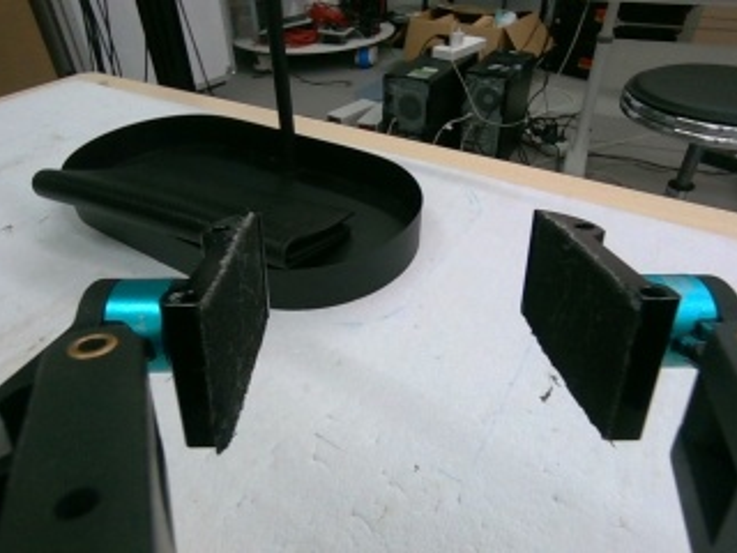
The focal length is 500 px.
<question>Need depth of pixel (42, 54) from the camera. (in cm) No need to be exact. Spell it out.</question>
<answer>One hundred seventy centimetres.</answer>
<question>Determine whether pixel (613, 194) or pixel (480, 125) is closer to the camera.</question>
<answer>Pixel (613, 194).</answer>
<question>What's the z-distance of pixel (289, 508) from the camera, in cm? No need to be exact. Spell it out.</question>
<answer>Twenty centimetres.</answer>
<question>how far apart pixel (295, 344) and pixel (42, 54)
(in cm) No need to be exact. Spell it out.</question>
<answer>One hundred ninety-eight centimetres.</answer>
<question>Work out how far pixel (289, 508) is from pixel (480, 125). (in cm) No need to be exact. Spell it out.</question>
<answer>One hundred sixty-six centimetres.</answer>
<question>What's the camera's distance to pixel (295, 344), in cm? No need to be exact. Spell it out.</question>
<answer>Twenty-seven centimetres.</answer>
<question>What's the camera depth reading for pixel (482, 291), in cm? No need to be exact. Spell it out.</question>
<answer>Thirty centimetres.</answer>
